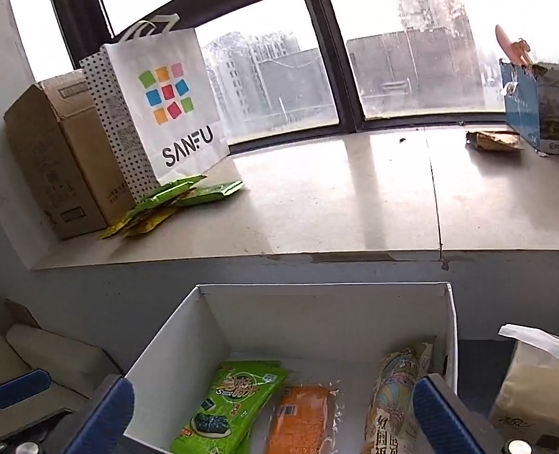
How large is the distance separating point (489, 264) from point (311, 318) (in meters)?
0.201

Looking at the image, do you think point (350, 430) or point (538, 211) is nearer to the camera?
point (350, 430)

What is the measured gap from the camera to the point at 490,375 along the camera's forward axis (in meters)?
0.295

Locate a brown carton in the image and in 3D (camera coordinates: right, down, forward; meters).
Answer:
(55, 160), at (-0.512, -0.175, 0.651)

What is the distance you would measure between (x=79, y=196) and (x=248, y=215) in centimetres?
45.3

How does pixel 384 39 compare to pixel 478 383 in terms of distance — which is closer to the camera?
pixel 478 383

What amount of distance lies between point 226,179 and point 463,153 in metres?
0.487

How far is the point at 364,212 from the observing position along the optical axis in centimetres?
42.7

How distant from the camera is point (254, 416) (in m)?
0.311

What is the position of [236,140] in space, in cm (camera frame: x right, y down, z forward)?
(-12.6, -26.5, 99.5)

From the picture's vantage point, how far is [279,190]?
1.909 feet

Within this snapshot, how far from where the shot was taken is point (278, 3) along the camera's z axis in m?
0.743

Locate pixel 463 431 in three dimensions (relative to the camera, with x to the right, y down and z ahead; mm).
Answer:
(50, 52, 68)

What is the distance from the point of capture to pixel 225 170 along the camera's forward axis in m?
0.825

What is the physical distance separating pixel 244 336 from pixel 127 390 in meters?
0.330

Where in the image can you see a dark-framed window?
(320, 29)

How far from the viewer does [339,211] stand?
0.447 metres

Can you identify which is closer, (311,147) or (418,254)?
(418,254)

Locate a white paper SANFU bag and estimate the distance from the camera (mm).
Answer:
[161, 106], 743 mm

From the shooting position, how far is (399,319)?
1.037 feet
